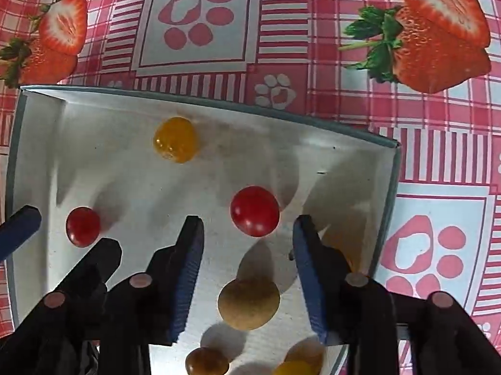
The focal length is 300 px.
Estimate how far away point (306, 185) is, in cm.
13.1
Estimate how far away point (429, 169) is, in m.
0.117
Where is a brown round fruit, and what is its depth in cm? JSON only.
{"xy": [248, 303], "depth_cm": 11.3}
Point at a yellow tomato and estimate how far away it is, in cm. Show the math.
Position in the image: (175, 139)
Opposite edges: (160, 125), (195, 154)
Apparent span = sqrt((195 - 160)^2 + (154 - 125)^2) = 45 px
Physical span ≈ 2.1 cm
Distance = focal length * physical span / apparent span = 300 * 2.1 / 45 = 14.0 cm
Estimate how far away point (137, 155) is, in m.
0.155
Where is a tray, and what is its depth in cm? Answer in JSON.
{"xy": [205, 103], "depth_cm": 11.3}
